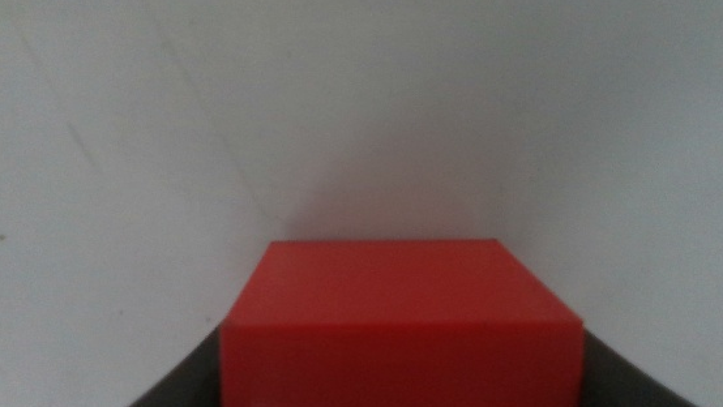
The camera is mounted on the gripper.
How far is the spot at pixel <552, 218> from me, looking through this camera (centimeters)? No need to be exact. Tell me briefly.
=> Somewhere near 15 cm.
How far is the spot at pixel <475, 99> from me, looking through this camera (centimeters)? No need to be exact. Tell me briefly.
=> Somewhere near 14 cm.
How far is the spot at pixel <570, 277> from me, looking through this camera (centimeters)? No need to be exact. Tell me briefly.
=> Somewhere near 15 cm.
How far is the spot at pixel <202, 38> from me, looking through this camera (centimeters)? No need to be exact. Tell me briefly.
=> Somewhere near 13 cm.
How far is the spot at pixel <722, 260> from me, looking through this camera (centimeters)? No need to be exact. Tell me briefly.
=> Somewhere near 16 cm.
